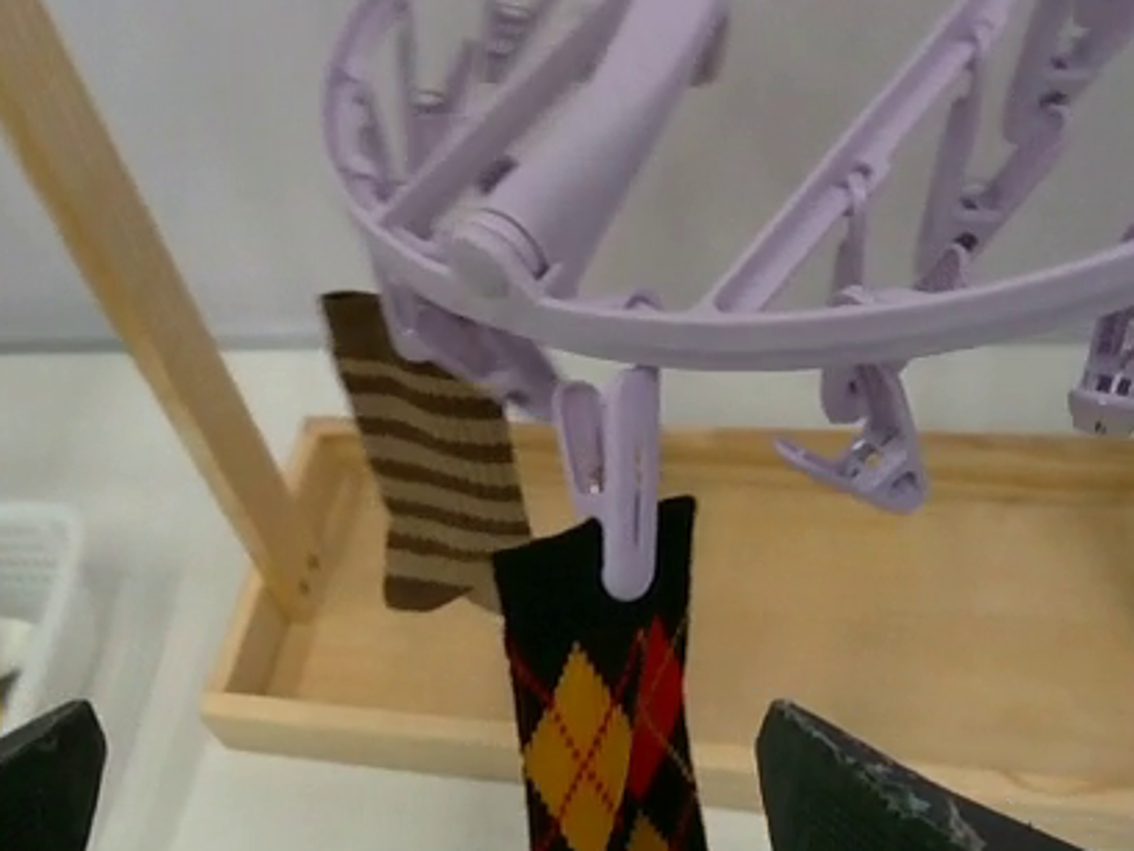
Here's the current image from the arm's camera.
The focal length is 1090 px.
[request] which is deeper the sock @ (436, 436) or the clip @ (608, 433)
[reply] the sock
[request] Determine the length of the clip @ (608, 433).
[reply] 5.2 cm
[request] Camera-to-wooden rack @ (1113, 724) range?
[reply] 58.1 cm
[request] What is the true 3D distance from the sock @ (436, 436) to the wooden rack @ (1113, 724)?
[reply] 41.7 cm
